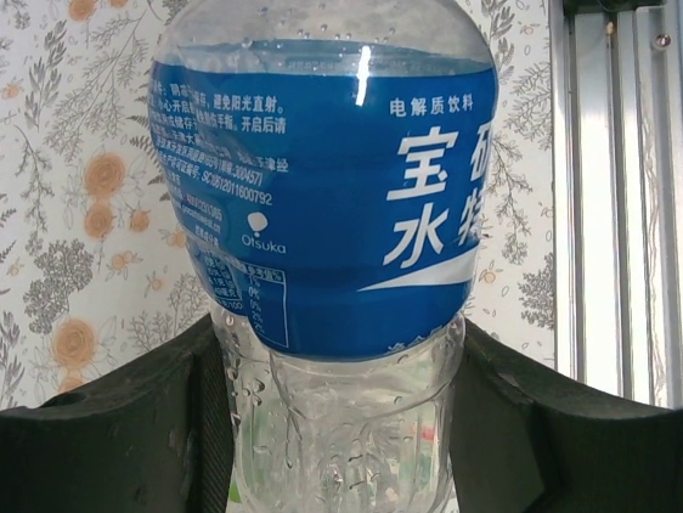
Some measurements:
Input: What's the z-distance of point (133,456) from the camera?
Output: around 0.069 meters
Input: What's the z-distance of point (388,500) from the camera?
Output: around 0.106 meters
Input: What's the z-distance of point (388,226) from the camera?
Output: around 0.066 meters
